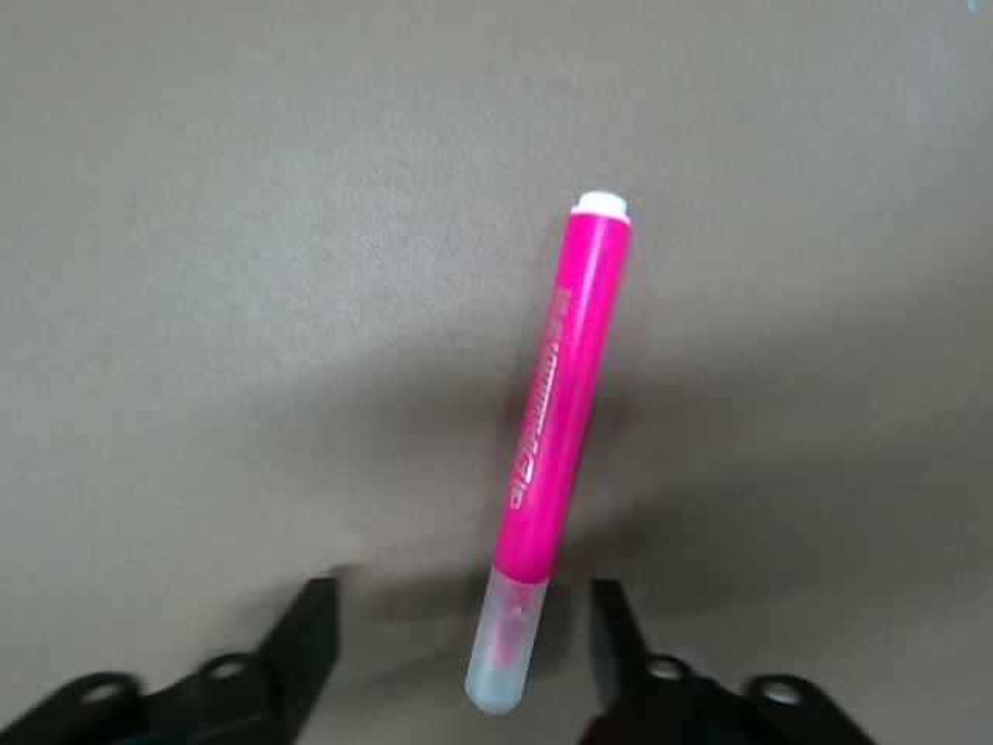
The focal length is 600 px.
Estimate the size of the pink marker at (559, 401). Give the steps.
Physical size ≈ 12.9 cm
Endpoints: (490, 711), (606, 193)
Size in the image = √((606 - 490)² + (711 - 193)²) = 531 px
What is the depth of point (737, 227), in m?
0.150
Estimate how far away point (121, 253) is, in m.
0.147
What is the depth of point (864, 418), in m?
0.156
